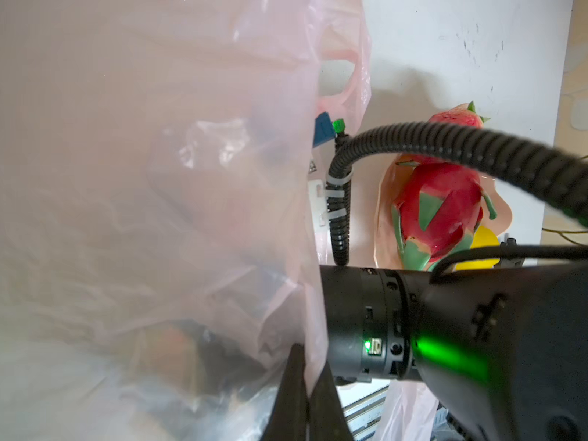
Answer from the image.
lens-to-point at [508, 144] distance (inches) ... 2
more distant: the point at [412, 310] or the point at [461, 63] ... point at [461, 63]
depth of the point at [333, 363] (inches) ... 5
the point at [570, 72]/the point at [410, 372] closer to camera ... point at [410, 372]
